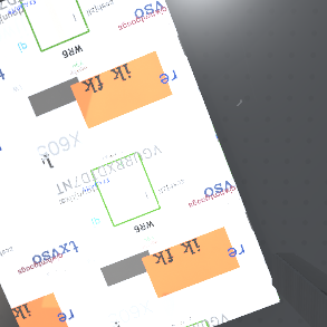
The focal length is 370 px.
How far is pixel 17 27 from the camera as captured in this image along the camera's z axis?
0.717ft

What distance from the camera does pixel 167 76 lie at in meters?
0.231

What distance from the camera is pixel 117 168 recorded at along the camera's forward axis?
23.6 cm

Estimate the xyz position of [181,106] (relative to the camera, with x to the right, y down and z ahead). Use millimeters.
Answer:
(10, -36, 235)

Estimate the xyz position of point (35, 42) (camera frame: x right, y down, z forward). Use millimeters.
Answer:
(-81, -76, 221)

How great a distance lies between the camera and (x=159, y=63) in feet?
0.754

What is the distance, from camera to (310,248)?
0.868ft

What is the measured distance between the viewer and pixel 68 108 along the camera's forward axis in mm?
228

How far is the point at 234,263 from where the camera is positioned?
0.251m

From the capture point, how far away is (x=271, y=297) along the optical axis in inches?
10.10

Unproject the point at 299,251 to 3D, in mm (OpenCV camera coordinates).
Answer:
(91, 59, 264)

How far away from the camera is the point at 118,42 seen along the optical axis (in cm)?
22.6
